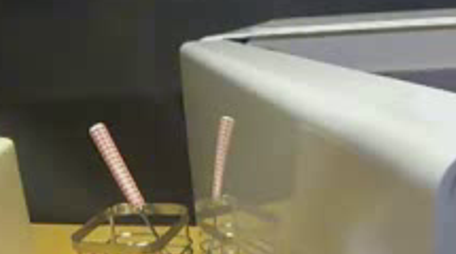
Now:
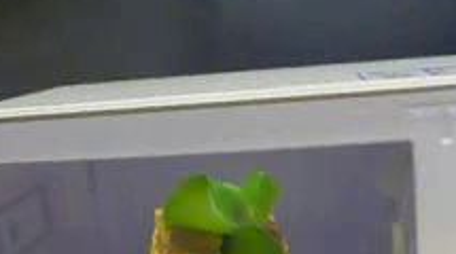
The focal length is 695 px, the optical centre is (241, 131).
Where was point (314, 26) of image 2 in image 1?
out of view
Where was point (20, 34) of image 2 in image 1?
out of view
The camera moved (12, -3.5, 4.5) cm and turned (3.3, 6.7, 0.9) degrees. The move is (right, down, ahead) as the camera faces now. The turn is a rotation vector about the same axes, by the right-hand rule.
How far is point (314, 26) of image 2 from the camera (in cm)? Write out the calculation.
Same point in image 1: out of view, so can't triangulate
Estimated depth ≈ 63.8 cm
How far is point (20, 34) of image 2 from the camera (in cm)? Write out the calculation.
Same point in image 1: out of view, so can't triangulate
Estimated depth ≈ 69.4 cm
